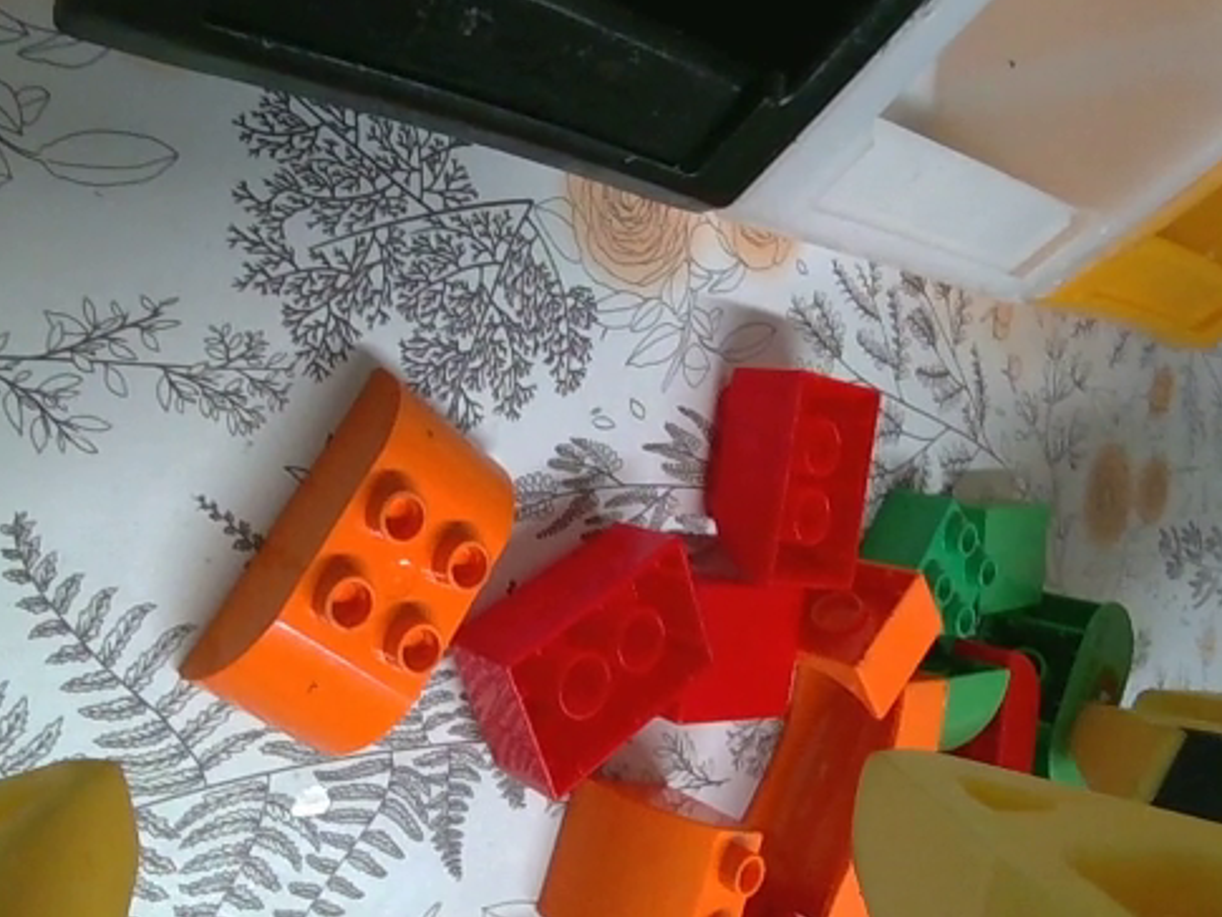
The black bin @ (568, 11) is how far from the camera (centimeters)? 14.4 centimeters.
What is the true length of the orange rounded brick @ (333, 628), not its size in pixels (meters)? 0.057 meters.
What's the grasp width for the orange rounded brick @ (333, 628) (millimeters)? 35 millimeters.
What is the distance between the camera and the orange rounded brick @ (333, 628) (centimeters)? 15.6 centimeters.
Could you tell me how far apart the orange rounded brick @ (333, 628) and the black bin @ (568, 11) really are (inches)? 4.0 inches.
